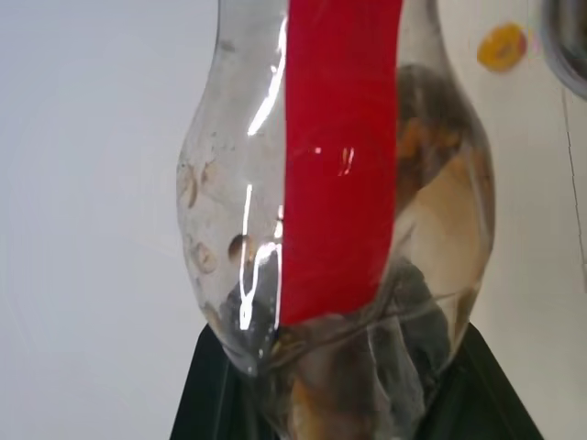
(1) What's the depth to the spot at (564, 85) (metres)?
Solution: 0.242 metres
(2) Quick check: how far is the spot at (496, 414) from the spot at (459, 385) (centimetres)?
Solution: 0.8 centimetres
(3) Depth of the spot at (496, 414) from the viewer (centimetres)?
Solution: 6.2 centimetres
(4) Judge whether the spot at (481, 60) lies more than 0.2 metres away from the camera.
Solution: yes
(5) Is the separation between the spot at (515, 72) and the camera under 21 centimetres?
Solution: no
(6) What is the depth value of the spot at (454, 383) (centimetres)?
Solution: 6.9 centimetres
